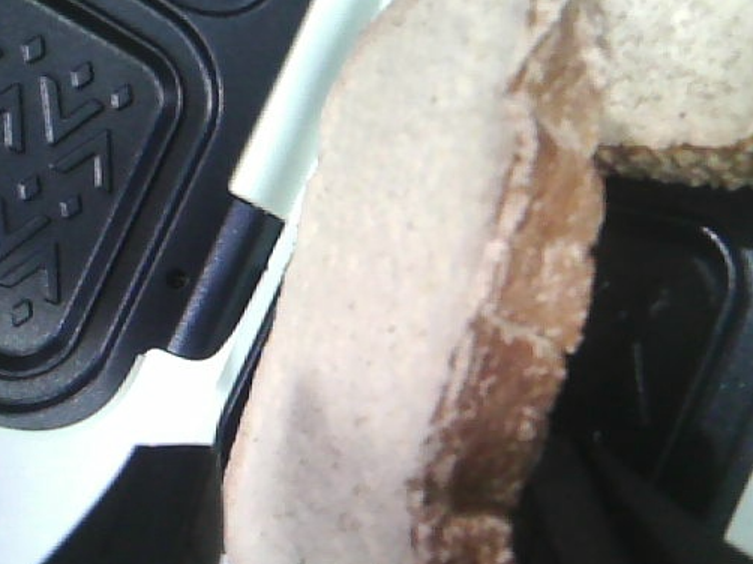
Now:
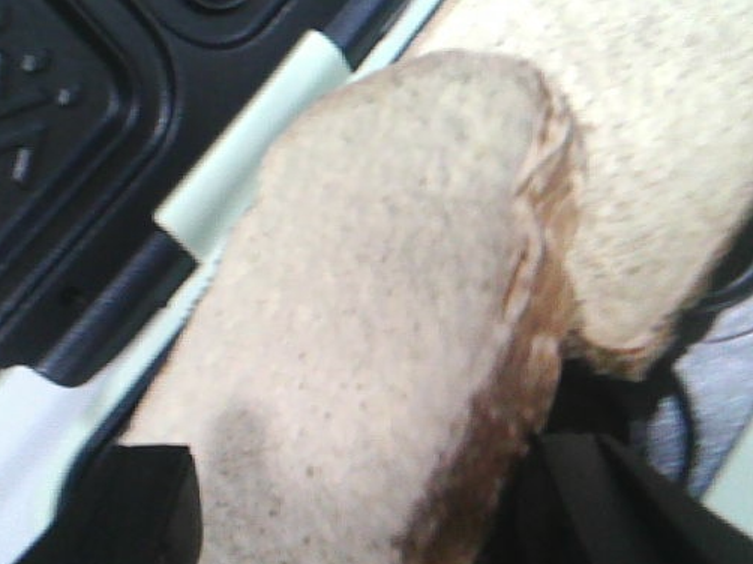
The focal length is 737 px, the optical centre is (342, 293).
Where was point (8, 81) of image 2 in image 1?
[63, 100]
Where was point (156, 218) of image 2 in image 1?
[232, 189]
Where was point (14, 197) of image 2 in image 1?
[101, 201]
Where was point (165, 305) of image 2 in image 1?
[266, 267]
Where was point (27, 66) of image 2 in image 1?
[75, 82]
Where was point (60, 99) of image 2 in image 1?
[114, 103]
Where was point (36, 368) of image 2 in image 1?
[168, 348]
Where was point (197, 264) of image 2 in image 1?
[284, 224]
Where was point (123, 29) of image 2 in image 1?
[148, 22]
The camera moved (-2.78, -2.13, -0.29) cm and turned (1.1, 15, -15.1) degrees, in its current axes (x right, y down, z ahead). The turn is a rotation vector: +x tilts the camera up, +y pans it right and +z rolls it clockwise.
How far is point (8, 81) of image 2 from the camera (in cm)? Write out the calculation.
Match in image 1: (63, 100)
Lens distortion: small
With the camera's turn undone = (63, 100) rotated by (-1.1, -15, 15.1) degrees = (-112, -13)
Disparity in x = -112 - 8 = -120 px
Pixels from centre = -112 - 342 = -454 px
Depth = (focal length * move right - pixels from centre * move ahead) / disparity = (737 * (-2.78) - (-454) * (-0.29)) / (-120) = (-2048.86 - 131.66) / (-120) = -2180.52 / (-120) = 18.2 cm
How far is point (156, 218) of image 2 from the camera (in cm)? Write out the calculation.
Match in image 1: (232, 189)
Lens distortion: small
With the camera's turn undone = (232, 189) rotated by (-1.1, -15, 15.1) degrees = (57, 143)
Disparity in x = 57 - 156 = -99 px
Pixels from centre = 57 - 342 = -285 px
Depth = (focal length * move right - pixels from centre * move ahead) / disparity = (737 * (-2.78) - (-285) * (-0.29)) / (-99) = (-2048.86 - 82.65) / (-99) = -2131.51 / (-99) = 21.5 cm
